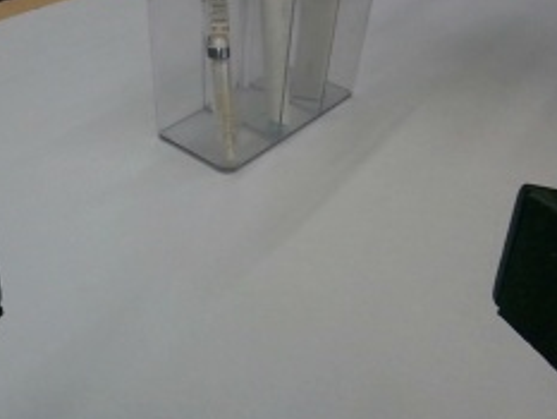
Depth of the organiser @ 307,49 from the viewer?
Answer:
~28.2 cm.
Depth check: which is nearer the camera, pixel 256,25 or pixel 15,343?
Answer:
Pixel 15,343.
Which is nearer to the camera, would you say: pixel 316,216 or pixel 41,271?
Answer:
Pixel 41,271.
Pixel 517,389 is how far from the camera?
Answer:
~19.4 cm.
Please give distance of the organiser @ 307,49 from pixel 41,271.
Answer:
~17.6 cm.
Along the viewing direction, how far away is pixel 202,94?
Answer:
~25.9 cm.
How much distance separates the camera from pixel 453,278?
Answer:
~23.4 cm.
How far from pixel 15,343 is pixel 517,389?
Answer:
~18.5 cm.
